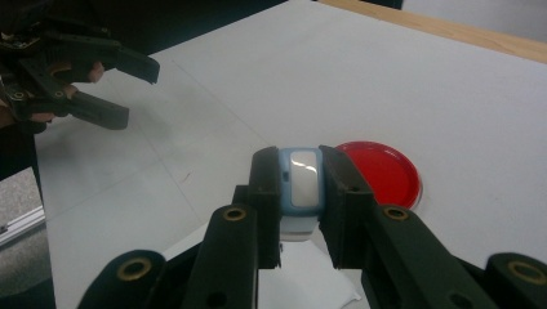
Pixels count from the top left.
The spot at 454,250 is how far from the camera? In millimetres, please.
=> about 180 millimetres
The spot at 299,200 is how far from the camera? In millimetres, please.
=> about 89 millimetres
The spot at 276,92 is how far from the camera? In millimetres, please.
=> about 334 millimetres
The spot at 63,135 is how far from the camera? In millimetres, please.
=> about 323 millimetres
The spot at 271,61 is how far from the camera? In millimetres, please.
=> about 387 millimetres
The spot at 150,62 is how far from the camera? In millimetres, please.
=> about 272 millimetres
